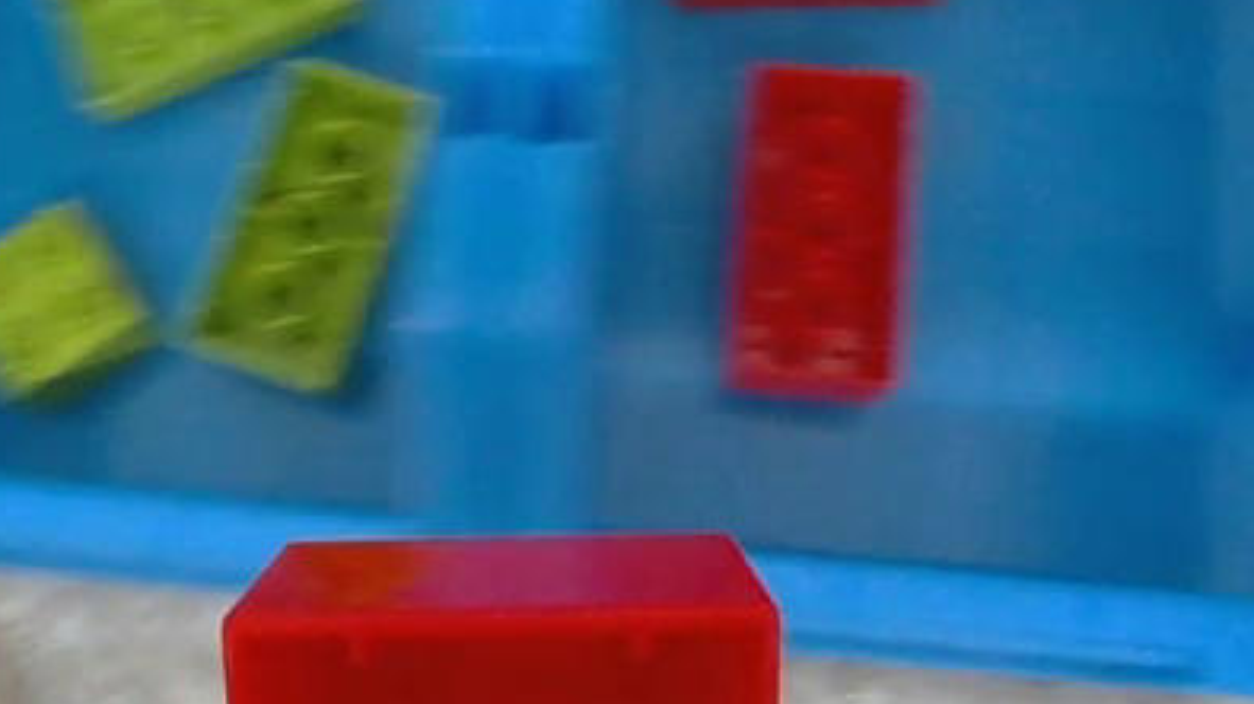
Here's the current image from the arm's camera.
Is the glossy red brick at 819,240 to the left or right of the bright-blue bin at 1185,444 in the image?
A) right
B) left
B
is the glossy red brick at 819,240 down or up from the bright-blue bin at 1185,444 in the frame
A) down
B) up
B
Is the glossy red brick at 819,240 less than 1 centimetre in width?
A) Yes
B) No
B
